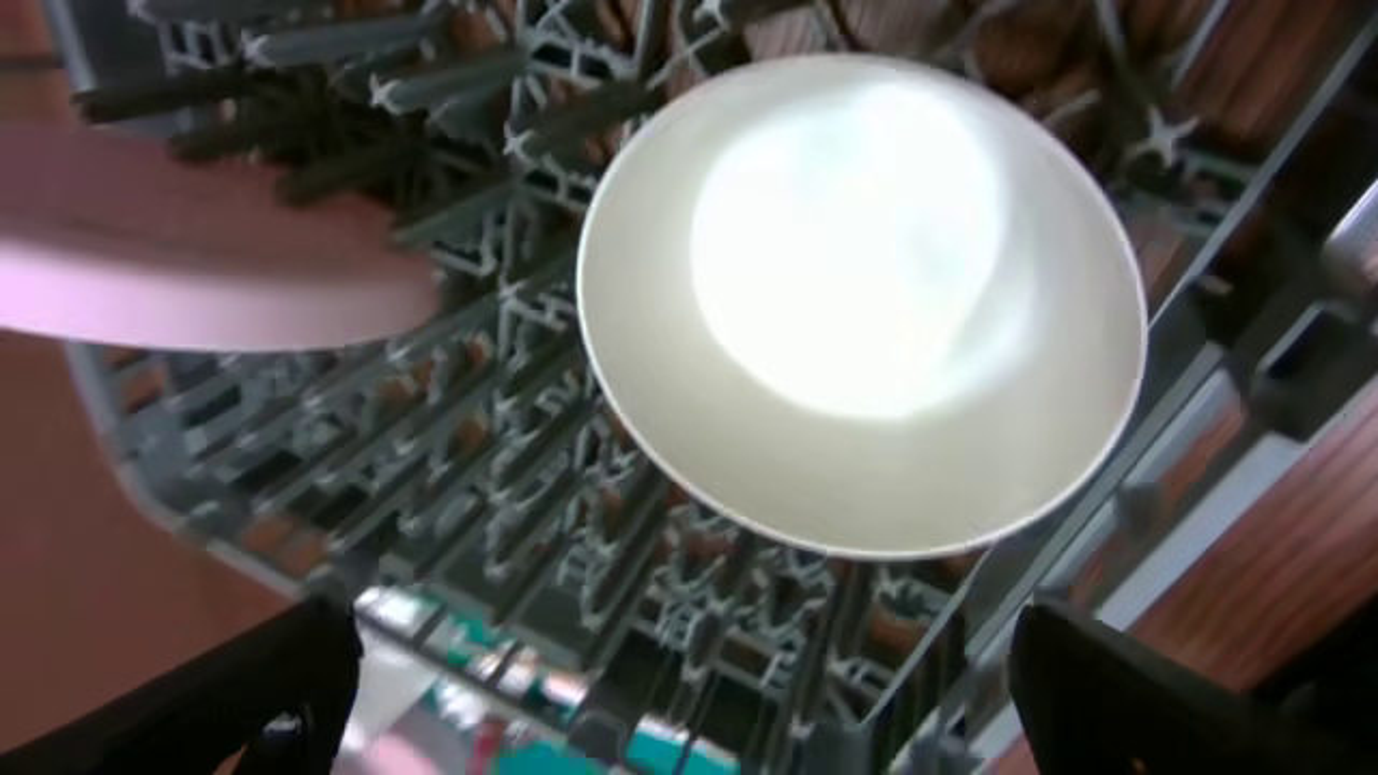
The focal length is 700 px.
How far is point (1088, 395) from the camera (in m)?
0.147
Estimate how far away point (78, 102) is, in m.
0.244
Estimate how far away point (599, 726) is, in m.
0.398
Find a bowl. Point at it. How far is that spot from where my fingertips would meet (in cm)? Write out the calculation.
Where the fingertips would meet: at (681, 640), depth ≈ 9.5 cm
Bowl: at (864, 302), depth ≈ 18.8 cm
Ahead = object depth - fingertip depth = 18.8 - 9.5 = 9.3 cm
Right of the fingertips ≈ 4.9 cm
Down from the fingertips ≈ -5.7 cm
Total distance = sqrt(ahead^2 + right^2 + down^2) = sqrt(9.3^2 + 4.9^2 + (-5.7)^2) = 12.0 cm
